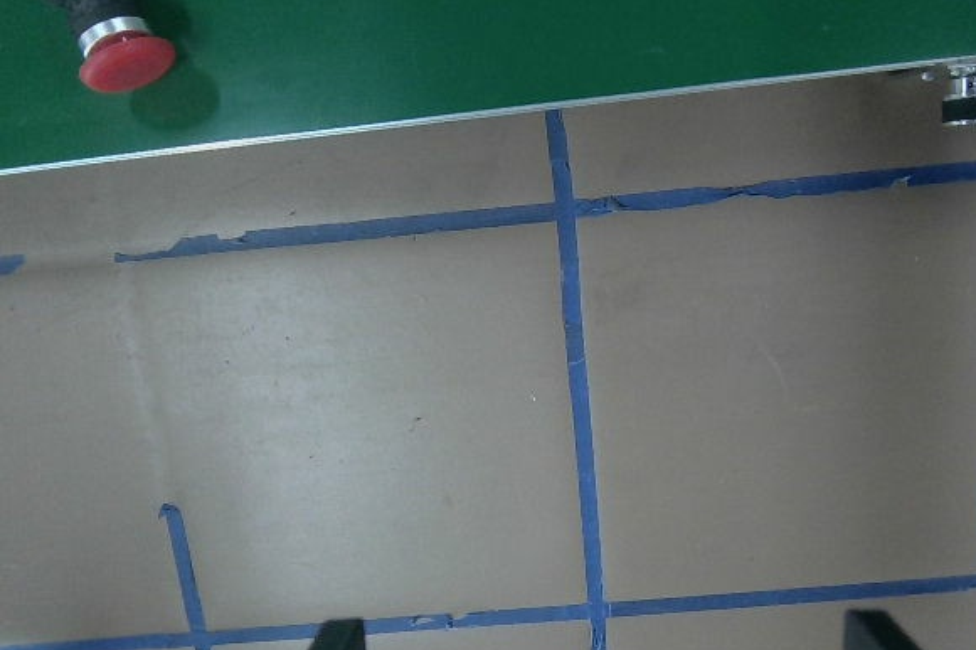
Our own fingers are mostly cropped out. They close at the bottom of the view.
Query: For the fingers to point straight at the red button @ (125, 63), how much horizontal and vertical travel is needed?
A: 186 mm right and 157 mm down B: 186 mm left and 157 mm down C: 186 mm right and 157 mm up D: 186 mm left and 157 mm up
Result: D
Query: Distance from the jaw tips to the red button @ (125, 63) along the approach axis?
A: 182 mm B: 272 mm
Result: A
